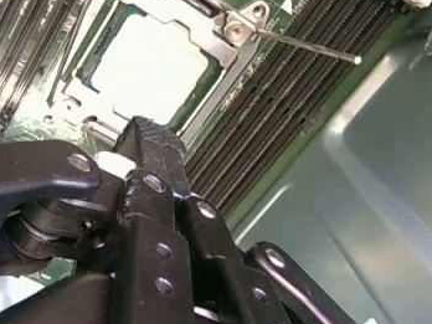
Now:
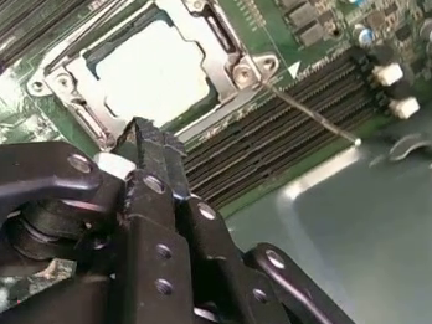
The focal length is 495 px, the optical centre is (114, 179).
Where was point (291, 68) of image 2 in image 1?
[284, 6]
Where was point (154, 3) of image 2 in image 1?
[120, 1]
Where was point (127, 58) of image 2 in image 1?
[116, 62]
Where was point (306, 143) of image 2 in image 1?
[329, 75]
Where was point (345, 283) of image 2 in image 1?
[414, 205]
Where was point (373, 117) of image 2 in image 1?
[393, 18]
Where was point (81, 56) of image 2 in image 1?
[74, 77]
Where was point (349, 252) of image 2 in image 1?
[410, 170]
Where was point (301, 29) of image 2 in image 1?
out of view
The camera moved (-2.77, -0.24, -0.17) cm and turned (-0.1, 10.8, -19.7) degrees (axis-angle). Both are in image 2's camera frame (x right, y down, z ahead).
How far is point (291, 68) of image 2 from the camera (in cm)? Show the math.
Match in image 1: (284, 6)
Lens distortion: small
Without the rotation = (284, 6) rotated by (0.1, -10.8, 19.7) degrees = (232, 63)
Parallax in x = 232 - 291 = -59 px
Pixels from centre = 232 - 114 = 118 px
Depth = (focal length * move right - pixels from centre * move ahead) / parallax = (495 * (-2.77) - 118 * (-0.17)) / (-59) = (-1371.15 - (-20.06)) / (-59) = -1351.09 / (-59) = 22.9 cm
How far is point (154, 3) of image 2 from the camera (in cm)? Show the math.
Match in image 1: (120, 1)
Lens distortion: small
Without the rotation = (120, 1) rotated by (0.1, -10.8, 19.7) degrees = (88, -4)
Parallax in x = 88 - 154 = -66 px
Pixels from centre = 88 - 114 = -26 px
Depth = (focal length * move right - pixels from centre * move ahead) / parallax = (495 * (-2.77) - (-26) * (-0.17)) / (-66) = (-1371.15 - 4.42) / (-66) = -1375.57 / (-66) = 20.8 cm
